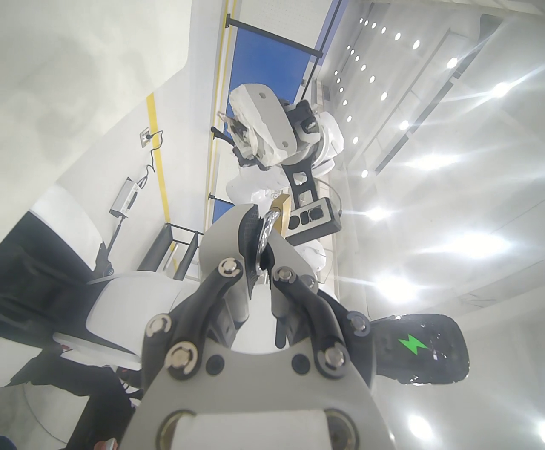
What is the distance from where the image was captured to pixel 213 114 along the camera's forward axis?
3057 mm

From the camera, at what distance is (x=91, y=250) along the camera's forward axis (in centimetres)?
79.7

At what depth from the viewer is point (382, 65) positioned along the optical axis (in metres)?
5.674

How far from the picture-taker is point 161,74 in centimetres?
43.2

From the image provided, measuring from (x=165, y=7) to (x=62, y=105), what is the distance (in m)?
0.294

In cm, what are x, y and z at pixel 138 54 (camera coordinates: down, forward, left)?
(-29.9, 33.6, 22.3)

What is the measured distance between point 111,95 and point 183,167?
7.839 ft

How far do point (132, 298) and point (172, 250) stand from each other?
2.882 metres

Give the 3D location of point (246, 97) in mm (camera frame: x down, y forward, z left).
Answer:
(-92, 146, 13)

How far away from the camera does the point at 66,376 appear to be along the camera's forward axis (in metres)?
0.888

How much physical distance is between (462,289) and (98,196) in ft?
14.351

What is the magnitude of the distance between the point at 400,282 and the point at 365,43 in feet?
25.039

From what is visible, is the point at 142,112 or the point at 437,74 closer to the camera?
the point at 142,112

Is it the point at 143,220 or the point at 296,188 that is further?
the point at 143,220

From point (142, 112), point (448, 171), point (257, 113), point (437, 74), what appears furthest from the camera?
point (437, 74)

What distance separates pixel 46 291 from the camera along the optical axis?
0.647 m

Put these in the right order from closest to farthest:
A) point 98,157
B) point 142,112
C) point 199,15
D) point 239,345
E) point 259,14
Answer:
1. point 239,345
2. point 98,157
3. point 142,112
4. point 199,15
5. point 259,14

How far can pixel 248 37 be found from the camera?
7.704ft

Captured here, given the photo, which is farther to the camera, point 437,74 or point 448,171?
point 437,74

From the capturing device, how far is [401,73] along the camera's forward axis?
194.19 inches

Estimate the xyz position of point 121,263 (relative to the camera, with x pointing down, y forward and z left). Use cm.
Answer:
(34.2, 174.8, 126.3)

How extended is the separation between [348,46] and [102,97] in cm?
903.8

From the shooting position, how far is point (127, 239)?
172.2 centimetres
